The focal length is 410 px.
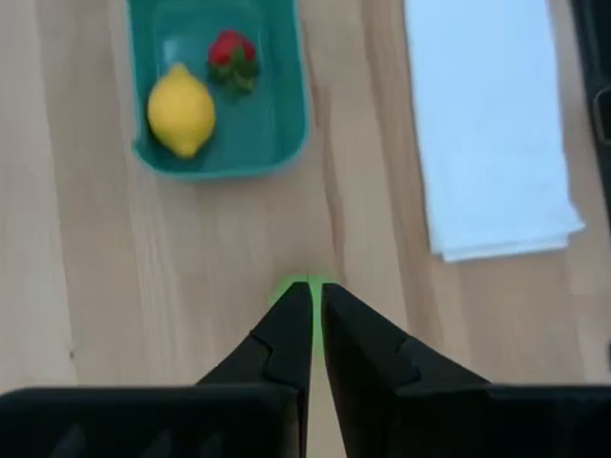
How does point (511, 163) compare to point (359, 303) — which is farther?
point (511, 163)

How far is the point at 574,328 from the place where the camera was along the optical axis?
33.5 cm

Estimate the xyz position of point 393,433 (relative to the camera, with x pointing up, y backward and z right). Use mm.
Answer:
(-29, -59, 13)

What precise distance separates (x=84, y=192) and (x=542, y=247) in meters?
0.34

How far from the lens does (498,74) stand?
1.098 feet

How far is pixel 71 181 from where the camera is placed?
271mm

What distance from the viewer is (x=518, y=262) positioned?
330 mm

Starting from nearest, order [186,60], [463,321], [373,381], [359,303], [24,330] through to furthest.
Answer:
[373,381]
[359,303]
[24,330]
[186,60]
[463,321]

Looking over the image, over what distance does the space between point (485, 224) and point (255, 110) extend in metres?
0.19

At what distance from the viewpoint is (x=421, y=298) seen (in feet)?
1.02

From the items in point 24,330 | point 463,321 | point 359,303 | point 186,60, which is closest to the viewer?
point 359,303

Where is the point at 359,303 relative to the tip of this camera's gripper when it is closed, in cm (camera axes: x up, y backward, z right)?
(0.3, 1.7, 0.8)

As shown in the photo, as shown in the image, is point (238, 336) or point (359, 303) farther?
point (238, 336)

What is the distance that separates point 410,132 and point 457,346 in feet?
0.54

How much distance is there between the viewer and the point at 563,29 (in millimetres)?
354

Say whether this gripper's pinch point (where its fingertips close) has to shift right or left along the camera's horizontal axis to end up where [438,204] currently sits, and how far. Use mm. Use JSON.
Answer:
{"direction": "right", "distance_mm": 95}

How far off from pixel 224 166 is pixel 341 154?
87mm

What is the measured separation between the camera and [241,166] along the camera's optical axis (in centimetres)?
29.2

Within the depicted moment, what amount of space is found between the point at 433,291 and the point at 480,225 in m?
0.06

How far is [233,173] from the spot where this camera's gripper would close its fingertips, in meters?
0.17

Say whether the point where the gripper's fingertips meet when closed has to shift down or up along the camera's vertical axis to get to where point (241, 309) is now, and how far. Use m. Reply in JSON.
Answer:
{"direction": "down", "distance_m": 0.036}

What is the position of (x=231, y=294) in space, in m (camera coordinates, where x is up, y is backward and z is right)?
(-0.046, -0.285, -0.052)

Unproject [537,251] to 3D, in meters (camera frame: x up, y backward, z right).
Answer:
(-0.018, -0.333, 0.182)

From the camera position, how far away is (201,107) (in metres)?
0.26

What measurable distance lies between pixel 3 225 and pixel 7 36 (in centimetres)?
13.2

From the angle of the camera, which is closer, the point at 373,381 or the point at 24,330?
the point at 373,381

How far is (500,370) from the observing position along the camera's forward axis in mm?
320
